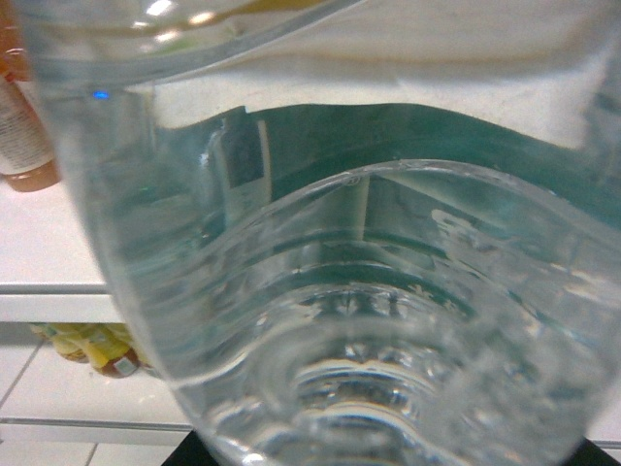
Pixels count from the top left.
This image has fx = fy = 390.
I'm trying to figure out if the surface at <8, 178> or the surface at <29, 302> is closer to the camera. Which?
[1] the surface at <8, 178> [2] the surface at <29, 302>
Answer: [2]
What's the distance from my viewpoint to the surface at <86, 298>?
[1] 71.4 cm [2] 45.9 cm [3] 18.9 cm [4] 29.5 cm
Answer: [4]
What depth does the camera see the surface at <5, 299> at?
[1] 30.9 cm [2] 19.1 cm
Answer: [1]
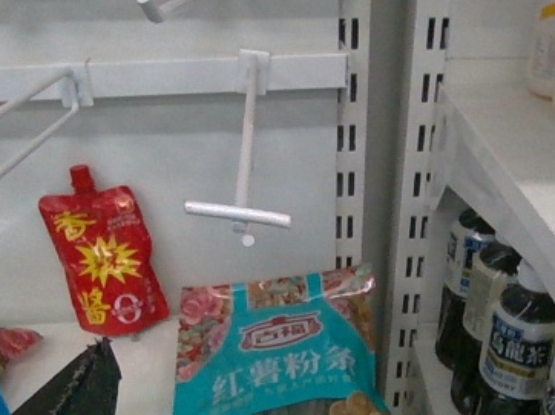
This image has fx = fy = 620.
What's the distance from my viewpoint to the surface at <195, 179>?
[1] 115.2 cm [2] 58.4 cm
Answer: [2]
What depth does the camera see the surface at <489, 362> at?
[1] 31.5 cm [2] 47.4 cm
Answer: [2]
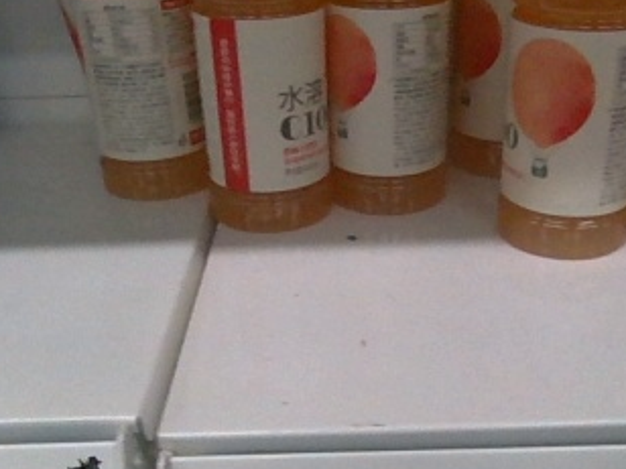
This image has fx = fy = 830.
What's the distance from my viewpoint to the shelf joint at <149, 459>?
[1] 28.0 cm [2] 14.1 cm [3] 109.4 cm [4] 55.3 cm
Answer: [1]
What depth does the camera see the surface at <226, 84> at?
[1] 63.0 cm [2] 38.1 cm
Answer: [2]
